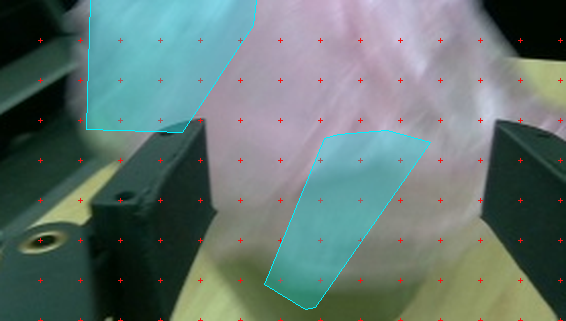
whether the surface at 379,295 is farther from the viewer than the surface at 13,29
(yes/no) No.
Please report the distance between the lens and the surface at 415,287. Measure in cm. About 32.6 centimeters.
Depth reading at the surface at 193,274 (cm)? About 40.3 centimeters.
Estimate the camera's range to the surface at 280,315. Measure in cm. About 30.1 centimeters.
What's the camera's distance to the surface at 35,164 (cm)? About 196.6 centimeters.
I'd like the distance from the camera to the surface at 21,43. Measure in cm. About 197.5 centimeters.
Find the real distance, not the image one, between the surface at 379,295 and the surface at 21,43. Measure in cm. About 214.9 centimeters.
